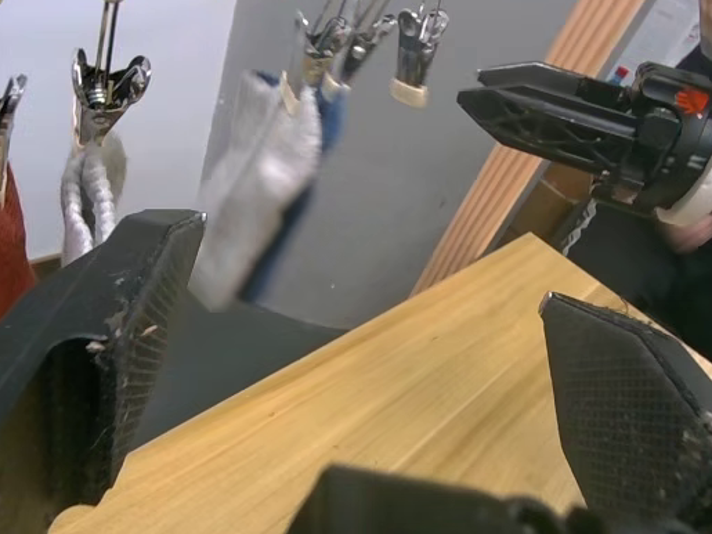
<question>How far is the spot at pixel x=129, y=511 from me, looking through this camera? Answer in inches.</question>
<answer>Roughly 11.4 in.</answer>
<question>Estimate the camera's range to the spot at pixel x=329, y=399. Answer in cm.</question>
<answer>About 37.2 cm from the camera.</answer>
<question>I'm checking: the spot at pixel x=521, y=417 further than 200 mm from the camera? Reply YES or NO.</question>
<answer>YES</answer>
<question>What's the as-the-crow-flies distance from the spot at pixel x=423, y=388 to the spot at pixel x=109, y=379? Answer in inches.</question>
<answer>About 14.1 in apart.</answer>
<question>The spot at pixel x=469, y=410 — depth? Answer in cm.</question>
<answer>Estimated at 40.3 cm.</answer>
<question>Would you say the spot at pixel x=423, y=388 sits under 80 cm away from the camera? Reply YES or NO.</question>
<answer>YES</answer>
